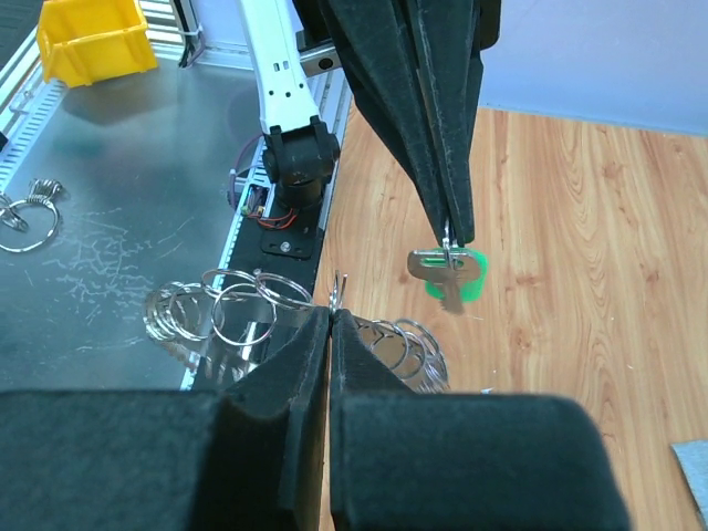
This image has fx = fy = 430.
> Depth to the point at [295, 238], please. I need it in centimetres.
About 59.1 cm.
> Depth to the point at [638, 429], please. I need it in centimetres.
About 50.1 cm.
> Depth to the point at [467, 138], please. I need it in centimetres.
About 12.6 cm.
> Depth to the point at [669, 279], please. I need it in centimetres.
About 59.6 cm.
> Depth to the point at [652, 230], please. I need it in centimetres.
About 63.4 cm.
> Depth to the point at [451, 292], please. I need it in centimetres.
About 15.9 cm.
